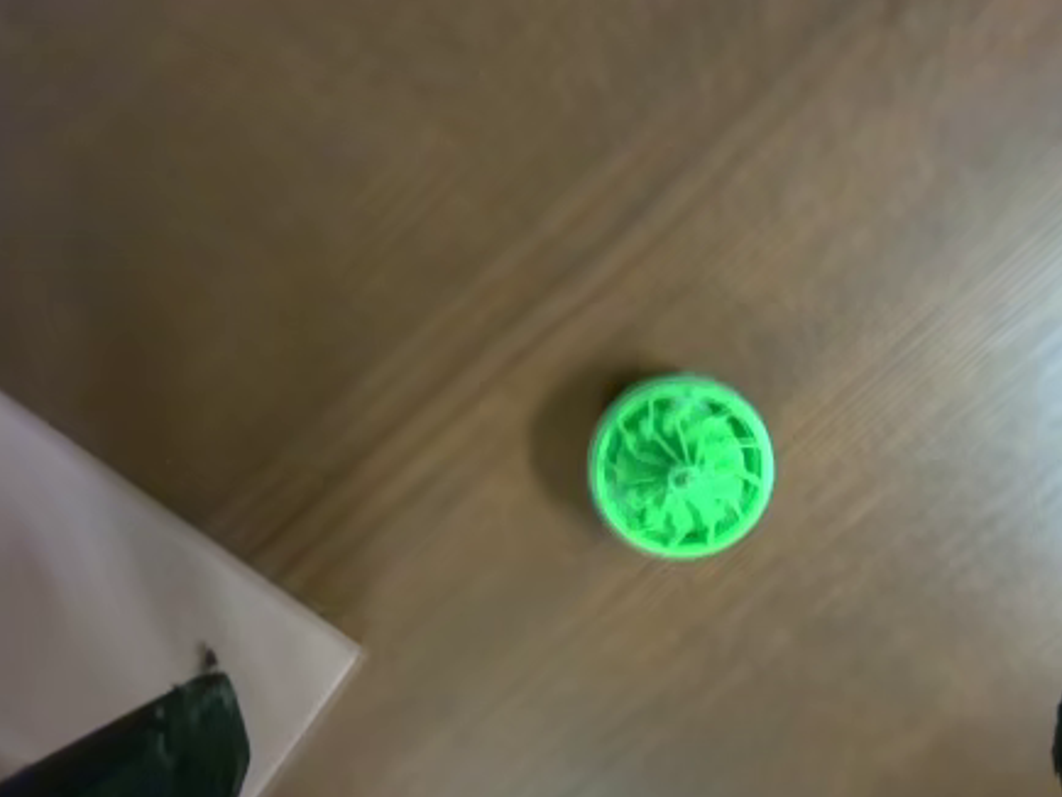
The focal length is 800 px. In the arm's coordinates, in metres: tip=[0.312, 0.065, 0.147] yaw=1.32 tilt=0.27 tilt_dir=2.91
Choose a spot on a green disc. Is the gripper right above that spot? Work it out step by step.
Green disc: pixel (683, 468)
Going straight down, the gripper lands at: (634, 482)
Error right in the image ≈ 0.013 m
Error up in the image ≈ 0.005 m
Image right, in the arm's axes = (cos(yaw), sin(yaw)) = (cos(1.32), sin(1.32)) = (0.248, 0.969)
Image up, in the arm's axes = (-sin(yaw), cos(yaw)) = (-0.969, 0.248)
Move = error right × image right + error up × image up = 0.013 × (0.248, 0.969) + 0.005 × (-0.969, 0.248) = (-0.002, 0.014) m
Target = tip + move = (0.312, 0.065) + (-0.002, 0.014) = (0.310, 0.079) m
Length of the move = √((-0.002)² + 0.014²) = 0.014 m
Lined up (within 0.02 m)? 0.014 < 0.02, so yes
